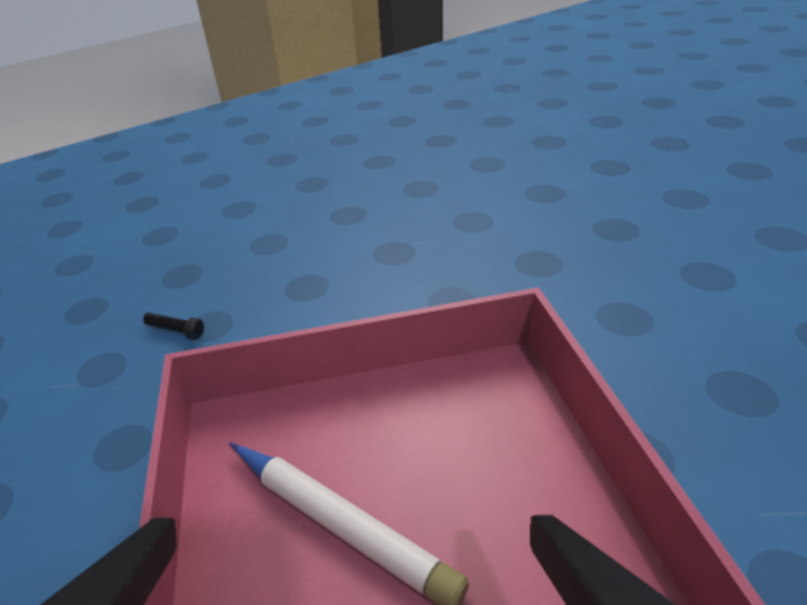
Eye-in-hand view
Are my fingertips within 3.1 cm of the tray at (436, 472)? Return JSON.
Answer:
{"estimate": false}
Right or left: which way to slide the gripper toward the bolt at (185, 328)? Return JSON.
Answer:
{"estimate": "left"}
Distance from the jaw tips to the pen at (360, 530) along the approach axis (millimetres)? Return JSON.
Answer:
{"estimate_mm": 33}
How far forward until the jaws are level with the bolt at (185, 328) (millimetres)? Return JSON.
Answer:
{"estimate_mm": 126}
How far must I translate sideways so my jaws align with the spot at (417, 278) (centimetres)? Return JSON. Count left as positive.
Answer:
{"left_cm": -3.2}
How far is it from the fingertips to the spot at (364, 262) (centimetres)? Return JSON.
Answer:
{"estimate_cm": 17.7}
